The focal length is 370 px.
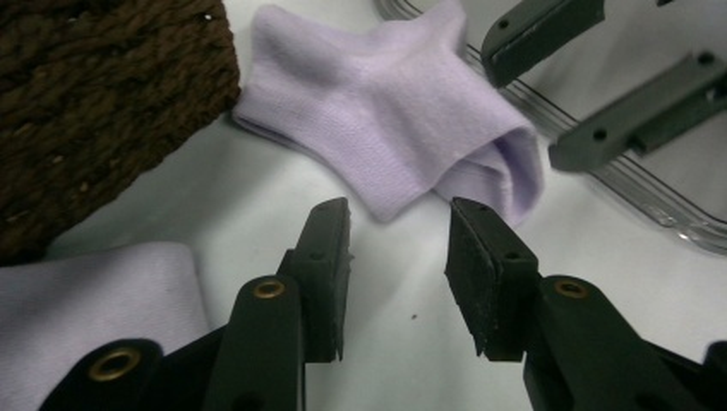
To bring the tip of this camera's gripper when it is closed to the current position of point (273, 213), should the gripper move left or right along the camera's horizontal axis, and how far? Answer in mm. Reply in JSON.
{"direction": "left", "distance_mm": 40}

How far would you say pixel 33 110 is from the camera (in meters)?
0.083

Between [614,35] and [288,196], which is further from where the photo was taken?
[614,35]

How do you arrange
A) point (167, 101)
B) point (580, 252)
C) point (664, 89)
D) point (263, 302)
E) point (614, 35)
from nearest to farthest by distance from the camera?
1. point (263, 302)
2. point (664, 89)
3. point (167, 101)
4. point (580, 252)
5. point (614, 35)

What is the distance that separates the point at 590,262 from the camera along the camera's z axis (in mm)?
136

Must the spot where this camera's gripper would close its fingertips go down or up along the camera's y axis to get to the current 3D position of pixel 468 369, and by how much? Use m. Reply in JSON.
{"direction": "down", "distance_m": 0.044}

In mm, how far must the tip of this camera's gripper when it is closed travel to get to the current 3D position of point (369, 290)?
23

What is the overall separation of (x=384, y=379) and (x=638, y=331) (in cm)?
9.2

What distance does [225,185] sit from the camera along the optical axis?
0.127m

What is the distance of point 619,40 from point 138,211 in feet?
0.739

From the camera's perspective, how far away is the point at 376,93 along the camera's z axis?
0.127 metres

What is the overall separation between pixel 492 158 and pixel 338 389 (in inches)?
3.21

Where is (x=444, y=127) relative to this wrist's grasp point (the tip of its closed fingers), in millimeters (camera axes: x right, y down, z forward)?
(15, -32, 2)

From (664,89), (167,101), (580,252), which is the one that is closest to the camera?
(664,89)

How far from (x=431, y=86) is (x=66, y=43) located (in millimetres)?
96

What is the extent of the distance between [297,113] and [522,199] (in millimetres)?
83

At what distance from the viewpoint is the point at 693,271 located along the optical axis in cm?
14.1

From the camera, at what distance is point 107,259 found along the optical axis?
0.097m

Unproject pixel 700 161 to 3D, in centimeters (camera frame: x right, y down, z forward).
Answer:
(14.4, -1.9, 15.8)

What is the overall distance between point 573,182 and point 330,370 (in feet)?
0.383

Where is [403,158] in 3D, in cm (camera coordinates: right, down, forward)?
(1.4, -1.6, 12.8)

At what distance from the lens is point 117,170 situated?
11.0 centimetres

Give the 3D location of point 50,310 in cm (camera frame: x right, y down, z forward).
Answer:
(-7.6, 2.5, 8.9)

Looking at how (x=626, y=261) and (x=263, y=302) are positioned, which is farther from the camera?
(x=626, y=261)

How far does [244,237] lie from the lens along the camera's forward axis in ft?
0.400

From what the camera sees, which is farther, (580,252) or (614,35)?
(614,35)

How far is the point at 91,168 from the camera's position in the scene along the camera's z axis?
0.332 ft
